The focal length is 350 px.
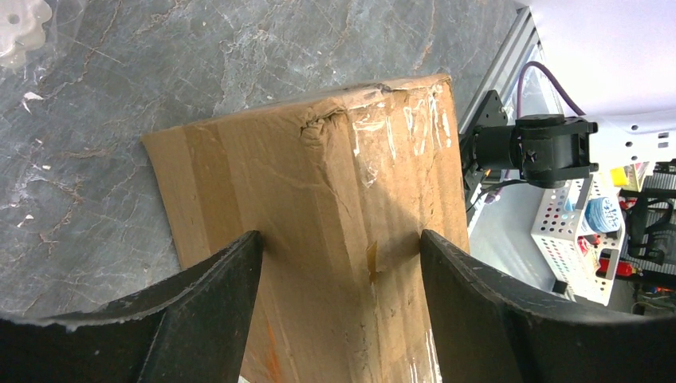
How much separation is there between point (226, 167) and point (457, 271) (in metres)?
0.11

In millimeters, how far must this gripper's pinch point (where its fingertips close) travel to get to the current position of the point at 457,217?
60

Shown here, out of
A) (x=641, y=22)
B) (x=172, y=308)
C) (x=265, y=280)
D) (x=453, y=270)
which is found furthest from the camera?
(x=641, y=22)

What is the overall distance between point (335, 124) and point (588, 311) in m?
0.08

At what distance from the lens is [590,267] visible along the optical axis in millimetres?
737

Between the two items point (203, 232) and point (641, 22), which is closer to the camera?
point (203, 232)

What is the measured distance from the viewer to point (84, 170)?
221mm

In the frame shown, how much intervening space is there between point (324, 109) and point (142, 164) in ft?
0.63

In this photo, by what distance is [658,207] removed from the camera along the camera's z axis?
3220 millimetres

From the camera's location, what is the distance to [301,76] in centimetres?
32.2

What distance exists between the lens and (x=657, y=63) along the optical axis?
0.58m

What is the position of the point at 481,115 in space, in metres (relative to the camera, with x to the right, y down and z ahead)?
(0.206, -0.116, 0.514)

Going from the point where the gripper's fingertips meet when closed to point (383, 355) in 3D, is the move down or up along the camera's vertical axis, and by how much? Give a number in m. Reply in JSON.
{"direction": "down", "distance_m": 0.044}

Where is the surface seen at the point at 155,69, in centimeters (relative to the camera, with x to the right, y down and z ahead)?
(-13.4, -8.8, 24.4)

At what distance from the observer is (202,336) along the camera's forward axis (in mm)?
85

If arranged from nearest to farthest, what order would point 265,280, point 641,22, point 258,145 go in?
point 258,145 < point 265,280 < point 641,22

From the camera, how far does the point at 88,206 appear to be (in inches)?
8.83

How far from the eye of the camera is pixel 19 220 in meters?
0.20

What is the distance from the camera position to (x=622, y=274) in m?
3.42

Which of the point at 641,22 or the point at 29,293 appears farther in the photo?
the point at 641,22

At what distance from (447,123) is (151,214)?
0.21 meters

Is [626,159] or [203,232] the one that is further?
[626,159]

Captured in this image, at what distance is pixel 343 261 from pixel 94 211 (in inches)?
7.83

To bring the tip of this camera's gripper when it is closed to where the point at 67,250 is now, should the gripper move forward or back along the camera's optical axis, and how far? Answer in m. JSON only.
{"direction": "forward", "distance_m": 0.070}

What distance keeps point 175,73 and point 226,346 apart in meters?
0.22

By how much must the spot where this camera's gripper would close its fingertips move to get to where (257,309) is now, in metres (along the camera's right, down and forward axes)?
(-0.041, 0.040, 0.022)

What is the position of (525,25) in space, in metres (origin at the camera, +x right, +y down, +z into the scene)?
(0.327, -0.299, 0.613)
